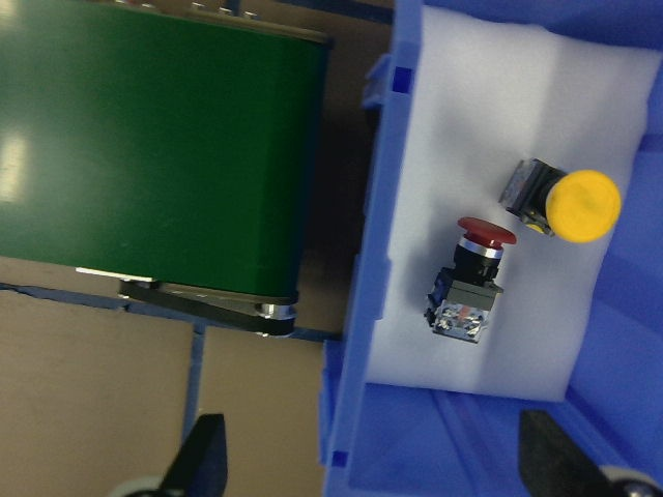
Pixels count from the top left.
(1) Give me the width of the yellow button at pixel (x=583, y=204), please.
Options: 0.055 m | 0.078 m | 0.038 m
Solution: 0.038 m
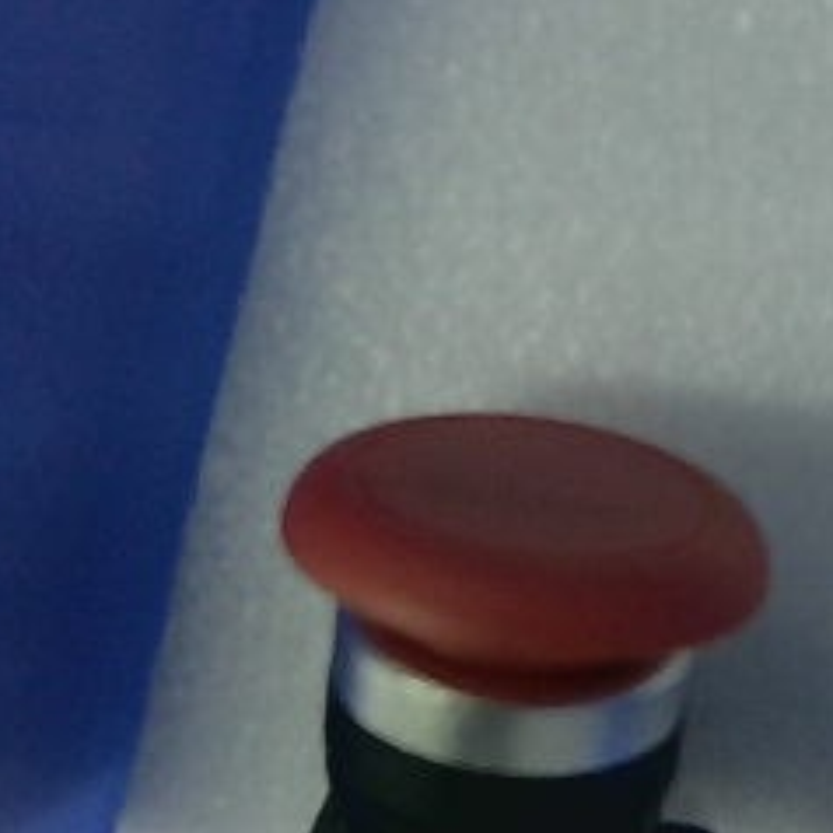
(2) Give me the width of the red-capped button at pixel (x=523, y=558), please.
Options: 0.023 m | 0.038 m | 0.063 m
Solution: 0.038 m
